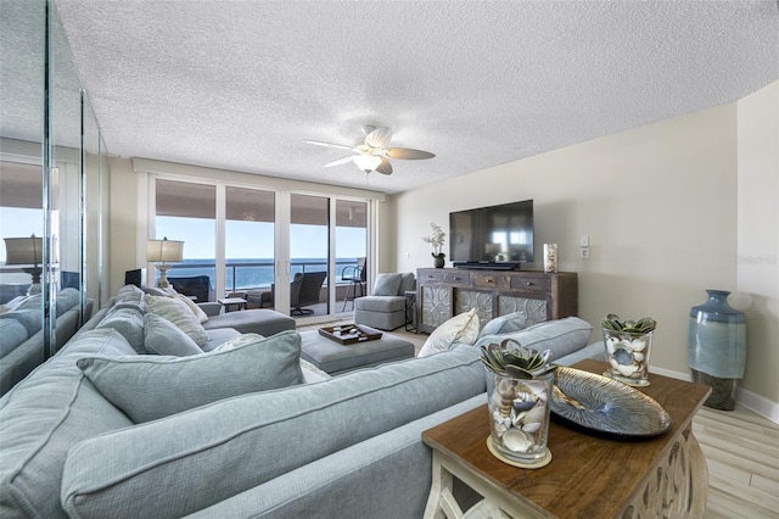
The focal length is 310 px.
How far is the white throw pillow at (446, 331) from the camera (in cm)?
149.0
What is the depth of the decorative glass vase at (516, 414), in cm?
71.2
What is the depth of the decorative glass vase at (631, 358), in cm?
113.2
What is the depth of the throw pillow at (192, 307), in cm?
304.3
